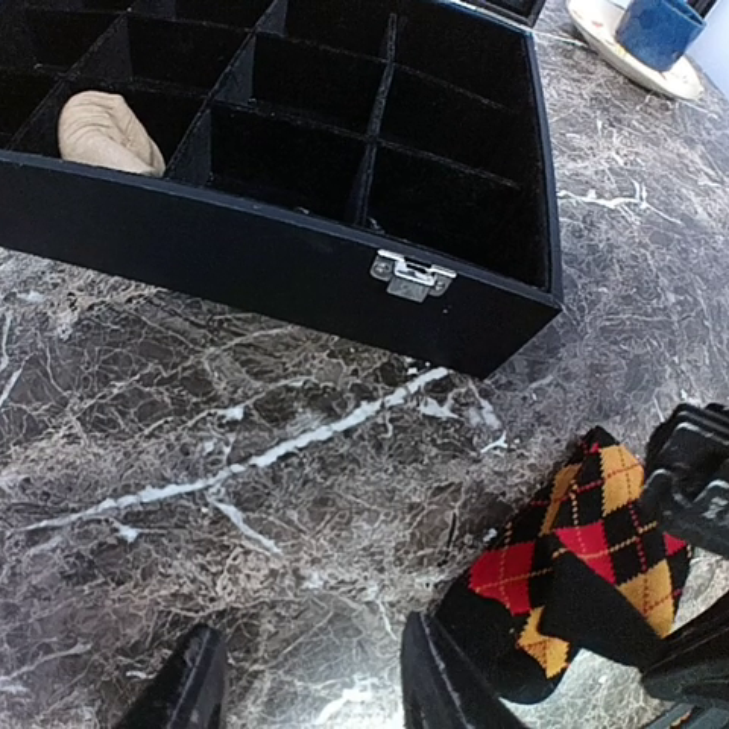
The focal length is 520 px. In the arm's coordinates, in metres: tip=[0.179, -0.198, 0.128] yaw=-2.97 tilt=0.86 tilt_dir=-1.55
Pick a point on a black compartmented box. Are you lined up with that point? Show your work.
Black compartmented box: at (357, 189)
Going straight down, the gripper lands at: (262, 612)
Error right in the image: about 0.038 m
Error up in the image: about 0.183 m
Image right, in the arm's axes = (cos(yaw), sin(yaw)) = (cos(-2.97), sin(-2.97)) = (-0.985, -0.171)
Image up, in the arm's axes = (-sin(yaw), cos(yaw)) = (0.171, -0.985)
Move = error right * image right + error up * image up = 0.038 * (-0.985, -0.171) + 0.183 * (0.171, -0.985) = (-0.006, -0.187) m
Target = tip + move = (0.179, -0.198) + (-0.006, -0.187) = (0.173, -0.385) m
Length of the move = sqrt((-0.006)^2 + (-0.187)^2) = 0.187 m
Lined up (within 0.02 m)? 0.187 >= 0.02, so no
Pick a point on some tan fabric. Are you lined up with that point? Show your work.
Tan fabric: at (100, 135)
Going straight down, the gripper lands at: (262, 612)
Error right in the image: about -0.092 m
Error up in the image: about 0.217 m
Image right, in the arm's axes = (cos(yaw), sin(yaw)) = (cos(-2.97), sin(-2.97)) = (-0.985, -0.171)
Image up, in the arm's axes = (-sin(yaw), cos(yaw)) = (0.171, -0.985)
Move = error right * image right + error up * image up = -0.092 * (-0.985, -0.171) + 0.217 * (0.171, -0.985) = (0.128, -0.198) m
Target = tip + move = (0.179, -0.198) + (0.128, -0.198) = (0.307, -0.396) m
Length of the move = sqrt(0.128^2 + (-0.198)^2) = 0.236 m
Lined up (within 0.02 m)? 0.236 >= 0.02, so no
